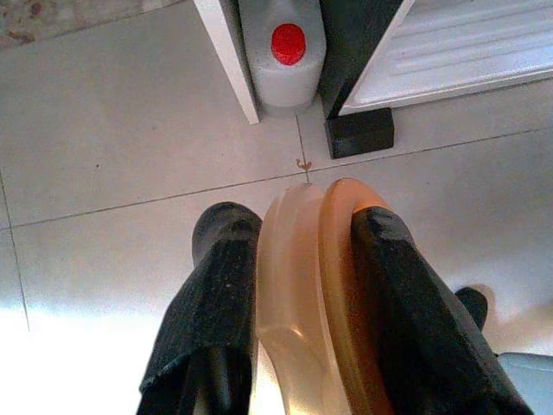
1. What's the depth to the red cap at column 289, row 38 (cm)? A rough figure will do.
43 cm, roughly.
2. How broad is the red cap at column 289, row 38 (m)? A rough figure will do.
I'd put it at 0.04 m.
